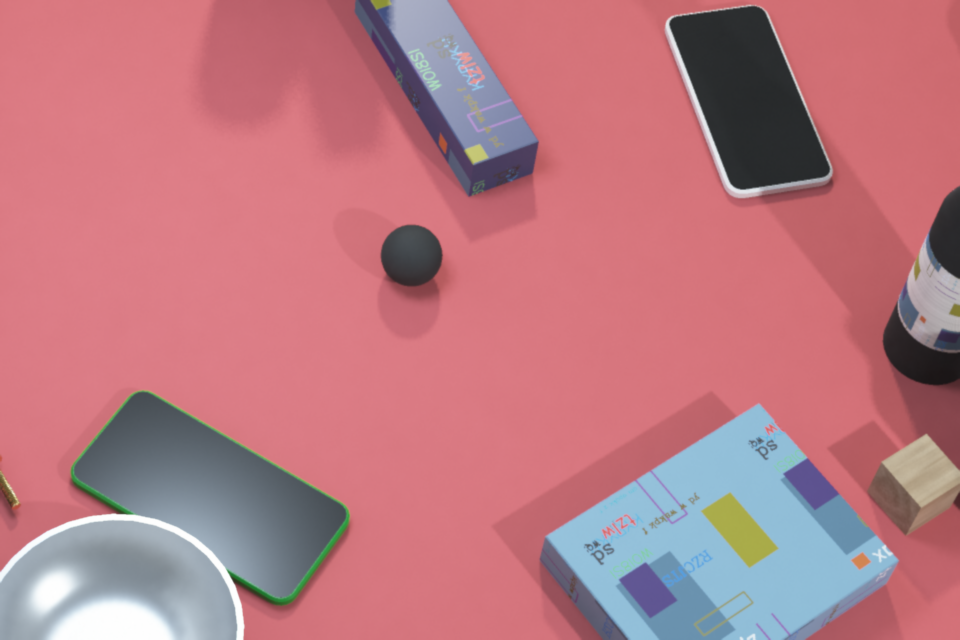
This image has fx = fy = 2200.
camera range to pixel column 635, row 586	1.28 m
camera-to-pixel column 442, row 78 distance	1.47 m
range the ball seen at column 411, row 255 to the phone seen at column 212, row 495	0.20 m
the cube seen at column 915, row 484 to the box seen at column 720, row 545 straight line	0.13 m
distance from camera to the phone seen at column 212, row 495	1.32 m
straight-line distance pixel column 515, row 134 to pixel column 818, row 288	0.22 m
